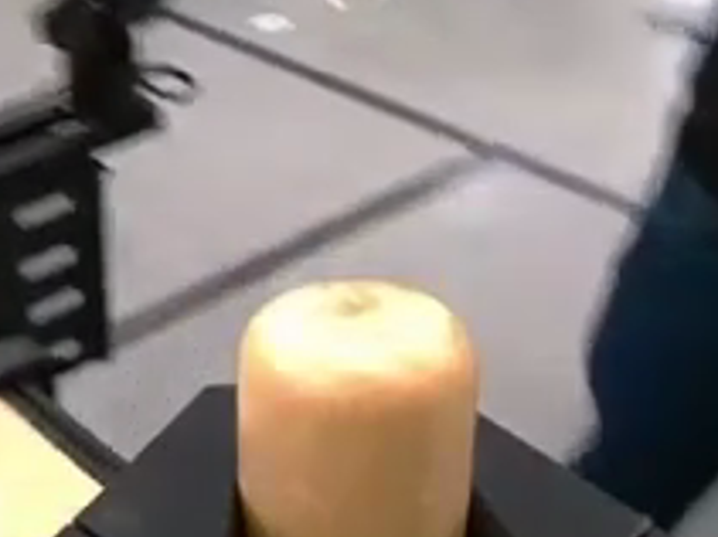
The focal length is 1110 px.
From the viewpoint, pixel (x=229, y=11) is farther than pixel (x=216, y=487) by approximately 346 cm.
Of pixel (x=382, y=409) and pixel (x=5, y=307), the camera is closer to pixel (x=382, y=409).
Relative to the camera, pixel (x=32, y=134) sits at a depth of 83 cm.
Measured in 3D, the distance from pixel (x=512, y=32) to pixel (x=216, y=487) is 355 cm.
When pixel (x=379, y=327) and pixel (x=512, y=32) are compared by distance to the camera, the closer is pixel (x=379, y=327).
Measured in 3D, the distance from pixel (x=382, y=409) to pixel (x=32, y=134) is 80 cm.
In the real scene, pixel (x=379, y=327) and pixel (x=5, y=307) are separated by 79 cm, point to point.
